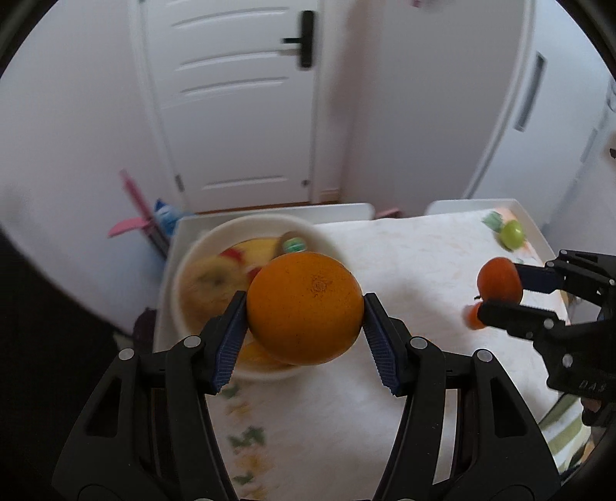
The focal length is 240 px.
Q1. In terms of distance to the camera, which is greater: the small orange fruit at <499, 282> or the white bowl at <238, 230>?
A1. the white bowl

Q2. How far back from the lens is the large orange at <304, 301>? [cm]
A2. 10.0 cm

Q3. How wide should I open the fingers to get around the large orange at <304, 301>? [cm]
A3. 5.4 cm

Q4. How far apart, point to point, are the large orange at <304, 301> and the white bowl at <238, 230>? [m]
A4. 0.210 m

